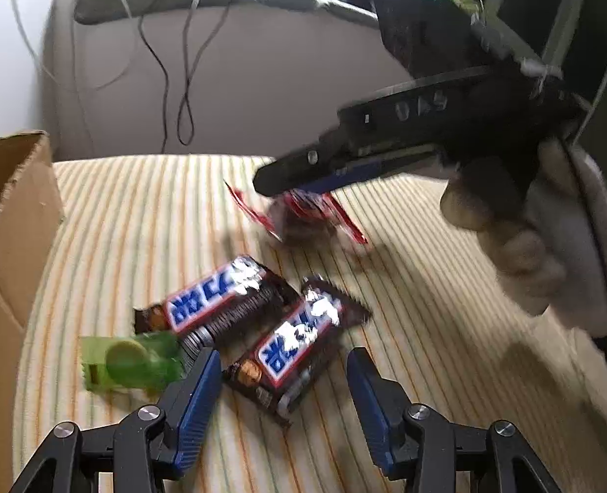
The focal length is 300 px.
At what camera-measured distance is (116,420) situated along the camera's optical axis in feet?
0.30

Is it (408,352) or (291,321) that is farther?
(408,352)

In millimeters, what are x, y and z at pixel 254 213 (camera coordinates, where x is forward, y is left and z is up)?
(188, 31, 21)

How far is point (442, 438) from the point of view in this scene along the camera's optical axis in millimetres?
61

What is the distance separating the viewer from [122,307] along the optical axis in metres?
0.13

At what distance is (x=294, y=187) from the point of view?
0.513ft

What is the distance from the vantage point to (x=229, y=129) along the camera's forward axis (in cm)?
54.2

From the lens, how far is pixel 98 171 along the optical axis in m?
0.20

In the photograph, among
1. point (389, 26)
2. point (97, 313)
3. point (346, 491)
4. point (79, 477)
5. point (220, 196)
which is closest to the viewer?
point (79, 477)

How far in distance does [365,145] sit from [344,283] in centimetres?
9.7

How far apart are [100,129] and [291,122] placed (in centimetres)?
37.6

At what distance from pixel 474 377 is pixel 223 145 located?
0.56 metres

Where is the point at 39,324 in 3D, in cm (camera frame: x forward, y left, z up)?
(10.7, 13.5, -3.6)

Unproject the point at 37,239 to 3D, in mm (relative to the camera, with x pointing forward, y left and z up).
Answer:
(118, 145, 8)

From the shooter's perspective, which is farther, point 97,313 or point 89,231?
point 89,231

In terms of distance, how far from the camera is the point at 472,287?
0.22 m

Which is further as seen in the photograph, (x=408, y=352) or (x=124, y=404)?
(x=408, y=352)

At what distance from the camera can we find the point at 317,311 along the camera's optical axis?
142 mm

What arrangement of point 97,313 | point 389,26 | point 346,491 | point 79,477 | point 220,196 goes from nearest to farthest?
point 79,477 → point 346,491 → point 97,313 → point 389,26 → point 220,196

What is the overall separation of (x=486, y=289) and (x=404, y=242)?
8.7cm

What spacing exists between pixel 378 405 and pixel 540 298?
0.436 ft

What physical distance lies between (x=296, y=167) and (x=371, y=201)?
13.4 centimetres

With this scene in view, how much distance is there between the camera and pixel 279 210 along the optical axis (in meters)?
0.17
